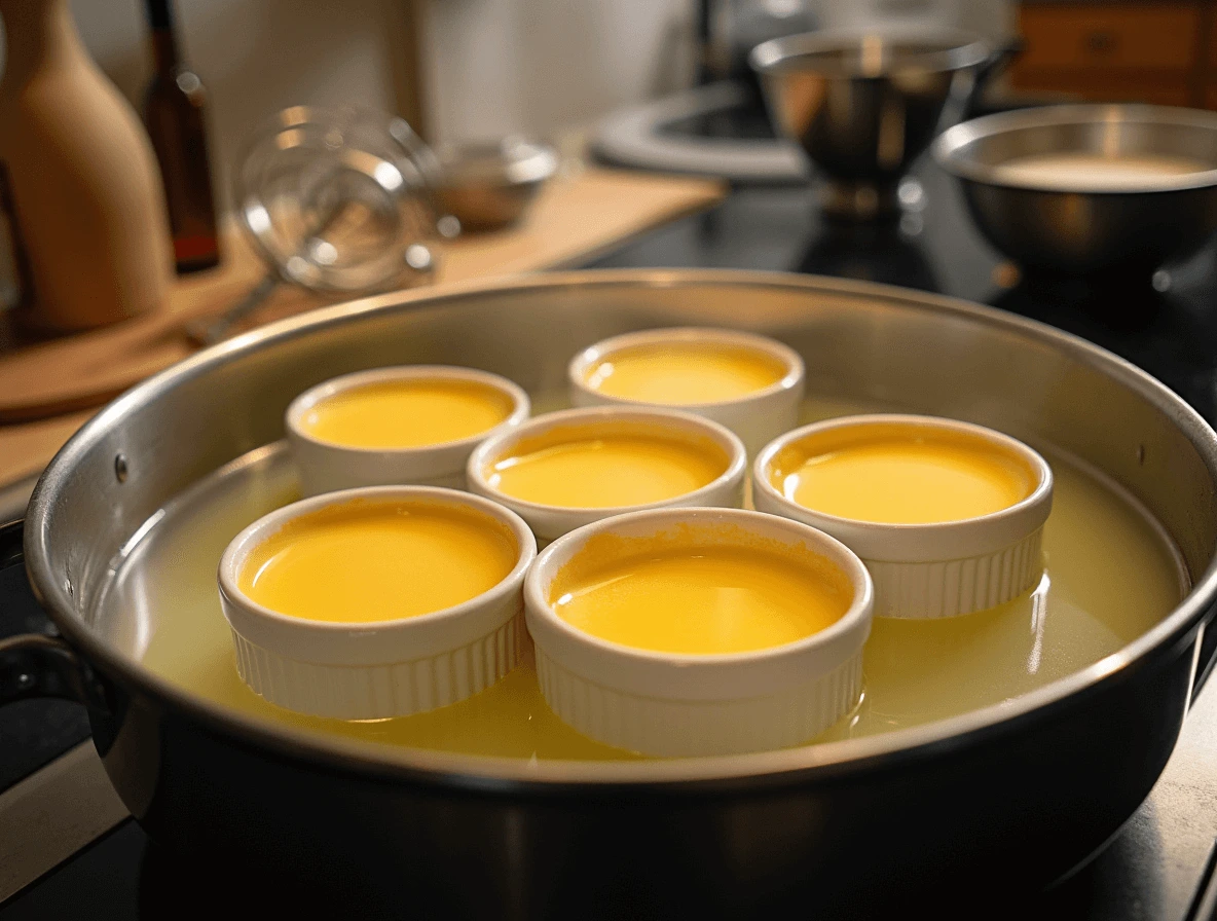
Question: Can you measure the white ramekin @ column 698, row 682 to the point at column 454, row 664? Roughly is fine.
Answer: Approximately 81 mm.

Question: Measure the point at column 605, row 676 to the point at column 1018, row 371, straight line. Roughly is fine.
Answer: Approximately 256 mm.

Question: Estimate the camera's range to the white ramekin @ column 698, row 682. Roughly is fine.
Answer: Approximately 469 mm.

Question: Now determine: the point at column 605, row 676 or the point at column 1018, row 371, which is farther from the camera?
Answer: The point at column 1018, row 371.

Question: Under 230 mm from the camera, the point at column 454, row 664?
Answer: No.

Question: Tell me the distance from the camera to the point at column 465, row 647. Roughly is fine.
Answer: Approximately 516 mm.

